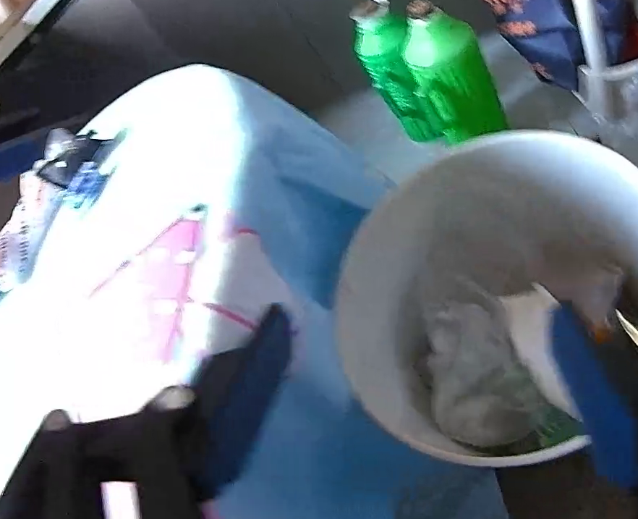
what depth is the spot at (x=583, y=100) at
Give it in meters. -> 0.626 m
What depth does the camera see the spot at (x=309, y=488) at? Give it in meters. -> 0.201 m
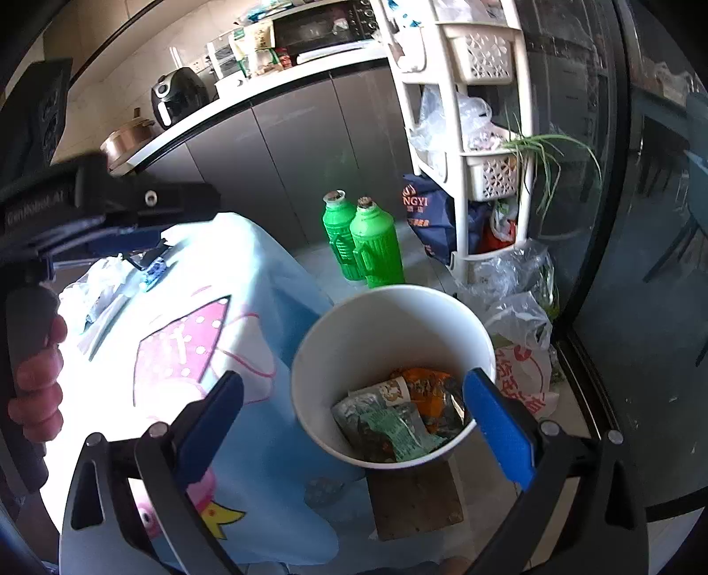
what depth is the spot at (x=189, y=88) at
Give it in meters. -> 0.803 m
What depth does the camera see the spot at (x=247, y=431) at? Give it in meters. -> 0.172 m
